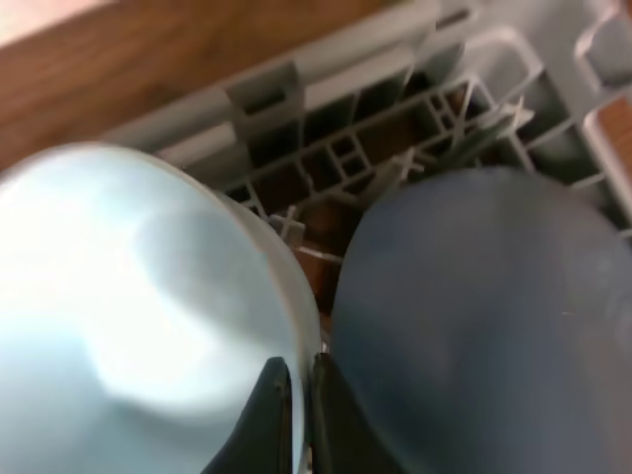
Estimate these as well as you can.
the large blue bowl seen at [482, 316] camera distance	139 millimetres
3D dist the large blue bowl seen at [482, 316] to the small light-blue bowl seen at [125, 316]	127 millimetres
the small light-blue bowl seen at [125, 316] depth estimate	158 millimetres
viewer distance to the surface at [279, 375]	86 millimetres
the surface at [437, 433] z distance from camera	129 millimetres
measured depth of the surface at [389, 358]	136 millimetres
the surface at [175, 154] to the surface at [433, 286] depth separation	40 millimetres
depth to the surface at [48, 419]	146 millimetres
